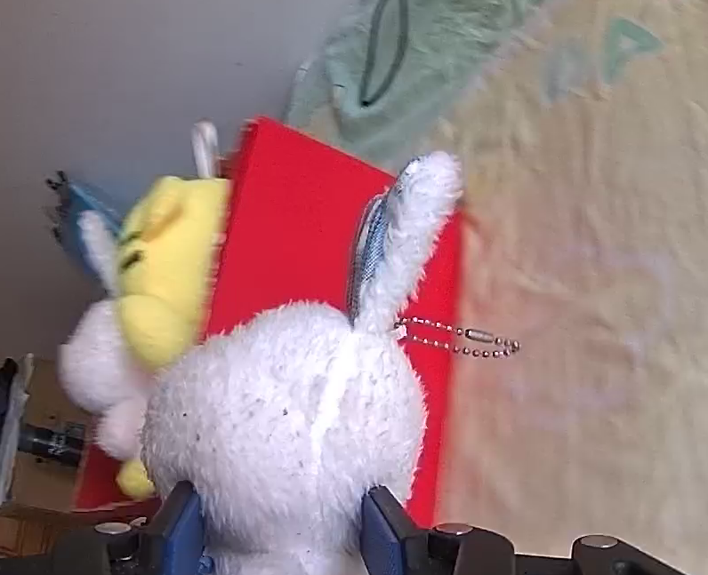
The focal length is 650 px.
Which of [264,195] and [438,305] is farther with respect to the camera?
[438,305]

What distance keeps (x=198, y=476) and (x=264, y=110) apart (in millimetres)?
831

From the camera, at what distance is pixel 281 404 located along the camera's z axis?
0.131 m

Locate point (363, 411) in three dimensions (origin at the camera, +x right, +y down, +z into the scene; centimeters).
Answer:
(0.2, 2.5, 13.6)

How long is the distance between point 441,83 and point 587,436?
11.56 inches

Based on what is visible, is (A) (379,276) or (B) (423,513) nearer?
(A) (379,276)

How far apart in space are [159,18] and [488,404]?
2.227 ft

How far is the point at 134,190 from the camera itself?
1.108m

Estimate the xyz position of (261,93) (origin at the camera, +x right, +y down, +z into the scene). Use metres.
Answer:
(-0.121, -0.266, 0.876)

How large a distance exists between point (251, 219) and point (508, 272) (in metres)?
0.123

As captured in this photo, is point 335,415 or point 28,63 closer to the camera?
point 335,415

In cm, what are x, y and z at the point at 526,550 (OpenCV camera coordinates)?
(6.8, 9.9, 23.5)

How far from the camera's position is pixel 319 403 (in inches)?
5.25

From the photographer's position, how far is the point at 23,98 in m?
0.904

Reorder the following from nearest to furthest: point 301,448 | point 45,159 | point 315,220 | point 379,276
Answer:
point 301,448 → point 379,276 → point 315,220 → point 45,159

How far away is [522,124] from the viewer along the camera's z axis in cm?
34.3

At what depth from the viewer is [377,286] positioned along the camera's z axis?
0.148 m

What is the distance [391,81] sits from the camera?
53.3cm

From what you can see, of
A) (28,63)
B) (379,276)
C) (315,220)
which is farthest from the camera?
(28,63)

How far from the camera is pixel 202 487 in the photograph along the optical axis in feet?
0.415

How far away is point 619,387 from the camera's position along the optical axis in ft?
0.744

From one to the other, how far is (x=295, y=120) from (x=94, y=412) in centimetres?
50.9

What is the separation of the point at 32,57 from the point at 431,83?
64.8cm
